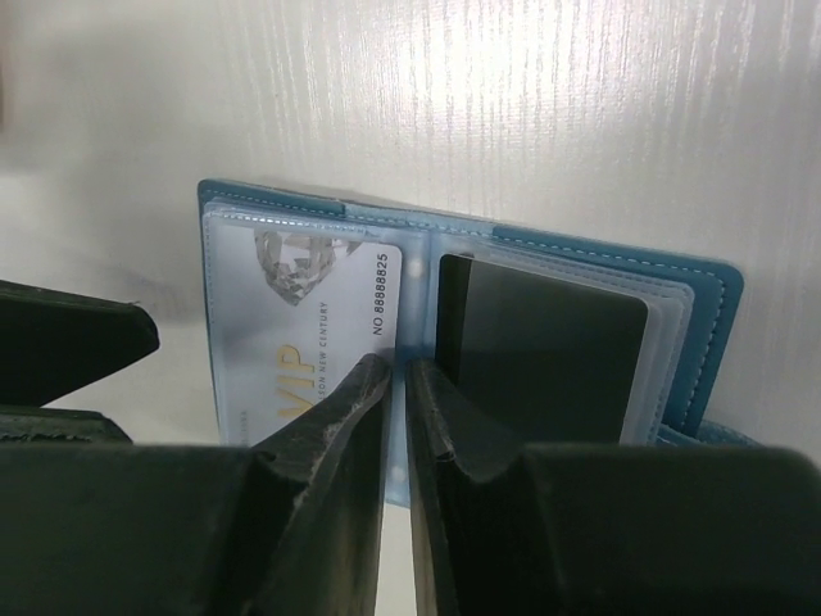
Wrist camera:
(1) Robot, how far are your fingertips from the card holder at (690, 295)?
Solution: 0.079 metres
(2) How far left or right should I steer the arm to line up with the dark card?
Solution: right 0.036 metres
